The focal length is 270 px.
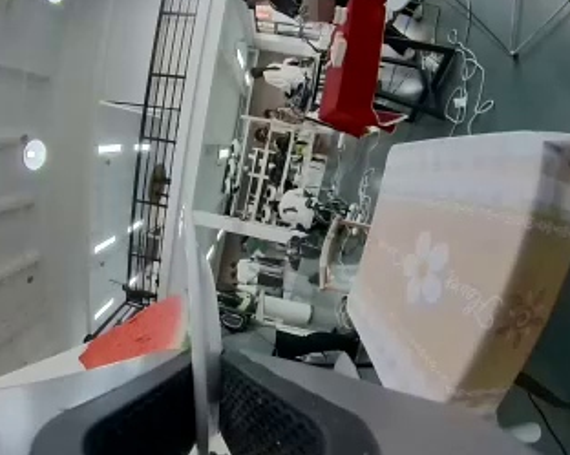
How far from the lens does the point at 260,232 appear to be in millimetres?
5292

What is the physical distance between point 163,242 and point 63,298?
11.151 ft

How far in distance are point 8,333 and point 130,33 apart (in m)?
7.178

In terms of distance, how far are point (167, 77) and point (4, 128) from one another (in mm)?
3359

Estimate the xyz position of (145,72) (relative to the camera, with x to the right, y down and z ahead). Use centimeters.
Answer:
(-265.8, -315.8, 461.2)

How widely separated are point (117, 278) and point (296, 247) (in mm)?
5021

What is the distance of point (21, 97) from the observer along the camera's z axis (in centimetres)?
348.7

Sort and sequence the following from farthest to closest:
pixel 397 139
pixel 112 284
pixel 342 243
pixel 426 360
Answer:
pixel 112 284 > pixel 342 243 > pixel 397 139 > pixel 426 360

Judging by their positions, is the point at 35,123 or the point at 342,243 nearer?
the point at 342,243

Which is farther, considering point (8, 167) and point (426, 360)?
point (8, 167)

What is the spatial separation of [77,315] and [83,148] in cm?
431.4

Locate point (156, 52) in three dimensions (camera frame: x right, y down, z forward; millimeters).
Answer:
(-2328, -3435, 4403)

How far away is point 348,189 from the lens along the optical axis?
3.632 meters

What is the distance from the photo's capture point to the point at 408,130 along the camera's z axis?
2234 millimetres

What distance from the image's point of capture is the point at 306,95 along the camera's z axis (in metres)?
3.186

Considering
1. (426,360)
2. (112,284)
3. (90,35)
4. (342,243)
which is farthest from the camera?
(112,284)

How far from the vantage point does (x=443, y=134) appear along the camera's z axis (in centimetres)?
172.2

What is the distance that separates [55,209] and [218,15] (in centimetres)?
537.2

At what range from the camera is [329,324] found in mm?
3165

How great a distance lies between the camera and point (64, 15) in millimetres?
3729

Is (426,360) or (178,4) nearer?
(426,360)

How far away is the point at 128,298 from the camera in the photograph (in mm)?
5815

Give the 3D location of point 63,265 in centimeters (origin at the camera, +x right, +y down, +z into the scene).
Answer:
(-522.7, 98.6, 525.8)
